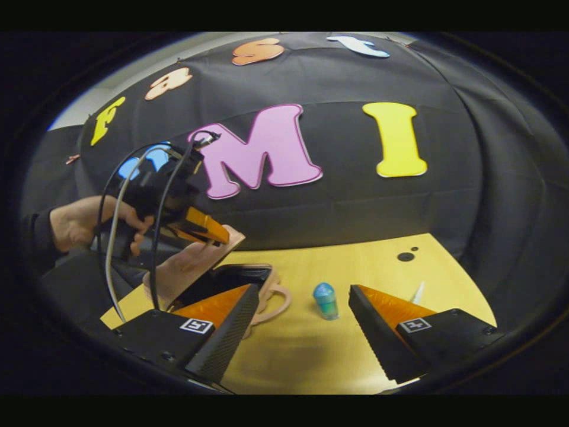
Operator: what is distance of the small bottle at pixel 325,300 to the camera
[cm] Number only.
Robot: 31.2
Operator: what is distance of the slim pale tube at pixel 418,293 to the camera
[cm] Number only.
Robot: 33.3
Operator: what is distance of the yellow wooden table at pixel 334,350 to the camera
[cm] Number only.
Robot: 26.5
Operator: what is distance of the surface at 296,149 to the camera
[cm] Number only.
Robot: 51.6
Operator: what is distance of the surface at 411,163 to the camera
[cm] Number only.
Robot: 47.4
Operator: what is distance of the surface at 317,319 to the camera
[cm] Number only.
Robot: 36.2
